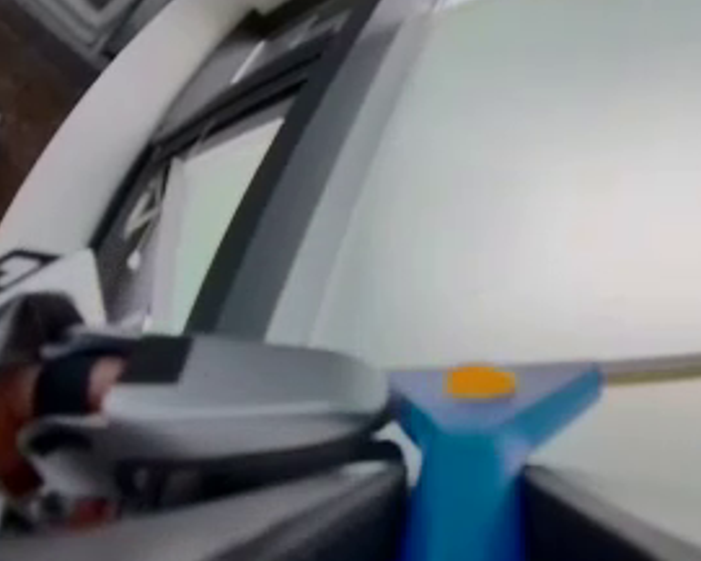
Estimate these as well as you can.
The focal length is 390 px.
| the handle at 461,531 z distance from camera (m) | 0.084 |
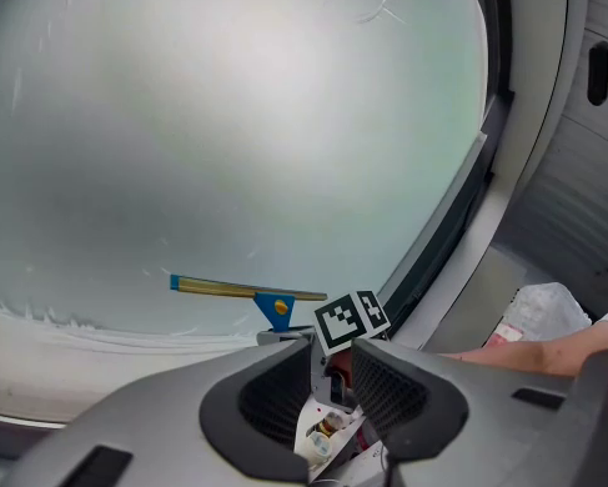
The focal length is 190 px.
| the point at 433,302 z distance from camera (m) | 1.367 |
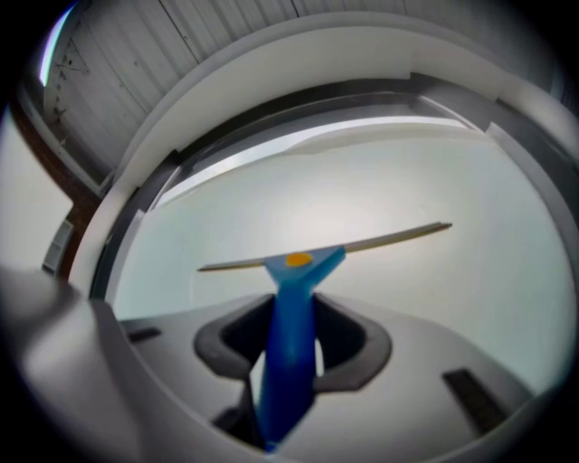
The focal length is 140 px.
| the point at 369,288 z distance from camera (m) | 0.120 |
